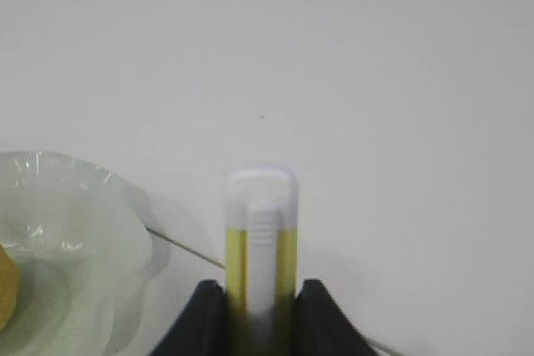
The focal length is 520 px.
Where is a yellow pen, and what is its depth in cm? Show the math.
Location: (261, 192)
Opposite edges: (230, 314), (289, 314)
Size in pixels = 289 - 230 = 59 px
Actual size: about 1.2 cm
Depth = focal length * actual size / size in pixels = 520 * 1.2 / 59 = 10.6 cm
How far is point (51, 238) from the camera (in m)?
0.412
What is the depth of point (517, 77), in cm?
54.4
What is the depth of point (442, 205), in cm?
42.8
